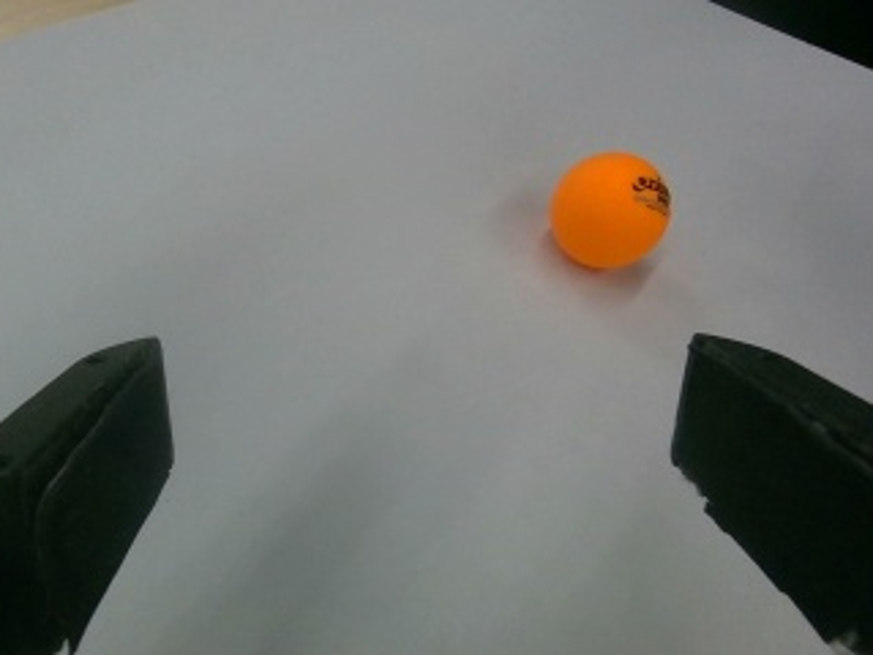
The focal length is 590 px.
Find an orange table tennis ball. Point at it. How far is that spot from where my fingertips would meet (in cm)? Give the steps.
Where the fingertips would meet: pixel (413, 367), depth ≈ 11.4 cm
Orange table tennis ball: pixel (609, 197), depth ≈ 19.2 cm
Ahead = object depth - fingertip depth = 19.2 - 11.4 = 7.8 cm
Right of the fingertips ≈ 7.0 cm
Down from the fingertips ≈ -5.0 cm
Straight-line distance = √(ahead² + right² + down²) = √(7.8² + 7.0² + (-5.0)²) = 11.6 cm
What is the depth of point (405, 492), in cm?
16.2
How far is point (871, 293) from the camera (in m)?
0.230
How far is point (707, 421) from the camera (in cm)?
7.7
